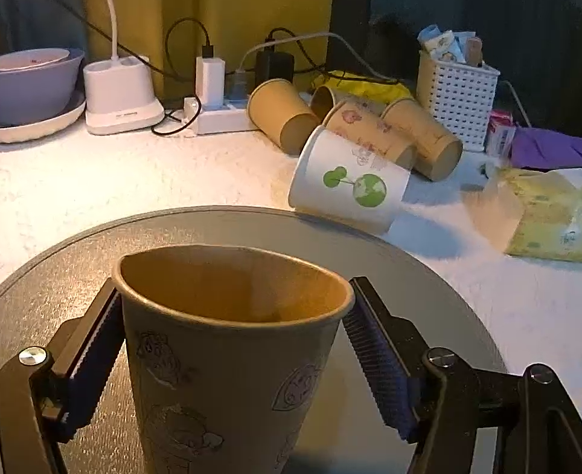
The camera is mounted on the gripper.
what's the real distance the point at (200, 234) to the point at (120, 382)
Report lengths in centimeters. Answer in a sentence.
Going straight from the point at (200, 234) to the point at (120, 382) covers 13.0 cm.
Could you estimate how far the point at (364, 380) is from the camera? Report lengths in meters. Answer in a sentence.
The point at (364, 380) has a depth from the camera of 0.182 m.
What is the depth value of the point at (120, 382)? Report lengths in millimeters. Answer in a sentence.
The depth of the point at (120, 382) is 161 mm.
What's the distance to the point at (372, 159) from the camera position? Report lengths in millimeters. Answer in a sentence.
The depth of the point at (372, 159) is 272 mm.
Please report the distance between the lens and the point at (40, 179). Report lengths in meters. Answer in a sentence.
The range from the camera to the point at (40, 179) is 0.294 m.
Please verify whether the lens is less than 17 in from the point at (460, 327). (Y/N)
Y
